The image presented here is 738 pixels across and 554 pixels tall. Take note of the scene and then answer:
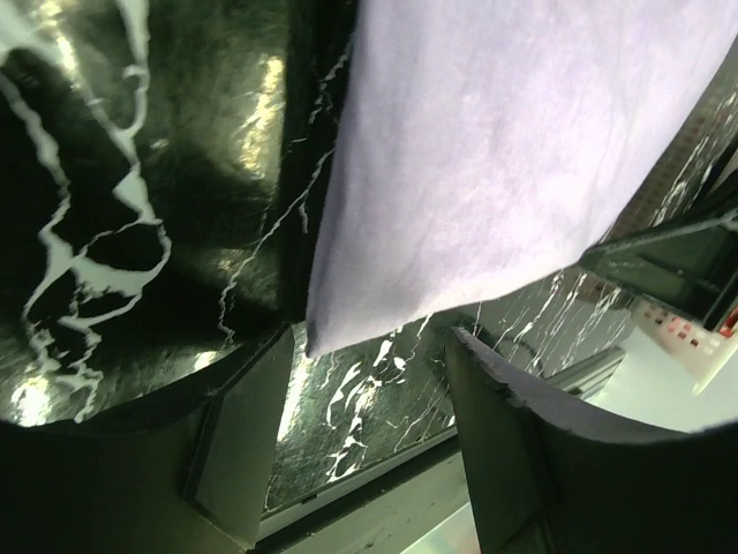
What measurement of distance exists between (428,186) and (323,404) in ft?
0.342

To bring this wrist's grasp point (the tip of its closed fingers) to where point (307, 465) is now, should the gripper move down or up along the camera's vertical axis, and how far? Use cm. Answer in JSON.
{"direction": "down", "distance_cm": 6.8}

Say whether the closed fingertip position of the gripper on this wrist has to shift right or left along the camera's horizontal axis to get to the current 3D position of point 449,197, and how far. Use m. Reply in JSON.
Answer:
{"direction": "right", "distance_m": 0.029}

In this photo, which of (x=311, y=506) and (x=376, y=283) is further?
(x=311, y=506)

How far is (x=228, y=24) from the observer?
92 mm

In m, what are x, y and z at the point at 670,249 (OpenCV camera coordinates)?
(0.186, -0.020, 0.276)

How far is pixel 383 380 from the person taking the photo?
218 mm

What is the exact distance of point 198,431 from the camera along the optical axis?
78 mm

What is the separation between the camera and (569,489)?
61 millimetres

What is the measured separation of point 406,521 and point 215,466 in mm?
328

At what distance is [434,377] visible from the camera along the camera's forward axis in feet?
0.849

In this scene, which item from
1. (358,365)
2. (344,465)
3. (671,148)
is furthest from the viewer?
(671,148)

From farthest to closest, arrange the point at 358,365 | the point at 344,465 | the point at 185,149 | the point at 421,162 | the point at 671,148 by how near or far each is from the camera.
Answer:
the point at 671,148 → the point at 344,465 → the point at 358,365 → the point at 421,162 → the point at 185,149

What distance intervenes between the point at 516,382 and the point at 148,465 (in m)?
0.073

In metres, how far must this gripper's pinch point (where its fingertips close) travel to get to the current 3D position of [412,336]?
0.069

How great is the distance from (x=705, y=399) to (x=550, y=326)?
0.509 metres

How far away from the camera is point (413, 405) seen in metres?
0.258

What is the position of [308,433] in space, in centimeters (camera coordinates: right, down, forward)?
(-2.7, 6.7, 19.8)

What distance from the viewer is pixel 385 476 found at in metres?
0.299

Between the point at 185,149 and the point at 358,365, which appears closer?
the point at 185,149

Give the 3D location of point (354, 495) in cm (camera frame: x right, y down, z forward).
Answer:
(-1.0, 13.3, 27.8)

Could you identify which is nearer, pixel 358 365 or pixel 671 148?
pixel 358 365

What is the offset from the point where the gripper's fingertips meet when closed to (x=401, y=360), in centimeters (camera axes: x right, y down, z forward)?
(1.7, 2.0, 7.2)

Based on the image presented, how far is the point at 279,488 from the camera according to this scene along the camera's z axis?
206 mm

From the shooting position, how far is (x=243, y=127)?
4.16 inches

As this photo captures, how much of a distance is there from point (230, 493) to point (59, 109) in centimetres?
8.2

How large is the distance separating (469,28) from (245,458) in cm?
12.6
